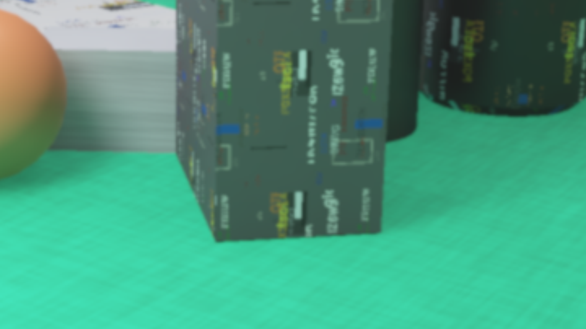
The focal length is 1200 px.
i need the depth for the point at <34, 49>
about 0.458 metres

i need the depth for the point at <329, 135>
about 0.425 metres

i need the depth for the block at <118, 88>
about 0.516 metres

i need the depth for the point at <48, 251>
about 0.416 metres

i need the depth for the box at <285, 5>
about 0.407 metres

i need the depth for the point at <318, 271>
about 0.408 metres

